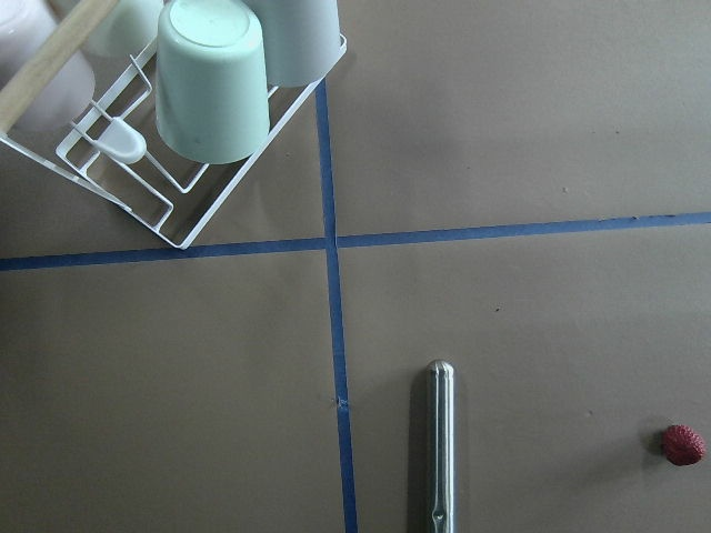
- Report the depth value at pixel (383,428). Tell me briefly.
- Roughly 421 mm.
- Give the depth of pixel (642,253) relative to the camera. Answer in a sentence.
- It's 444 mm away.
- Using depth, how far is pixel (162,312) from pixel (432,283)? Tell me briefly.
- Roughly 224 mm in a straight line.
- Which lies at a shorter distance from the camera: pixel (200,111) or pixel (667,399)? Tell me briefly.
- Pixel (200,111), I think.
- the depth at pixel (429,17)? Tell me briefly.
- Somewhere near 455 mm.
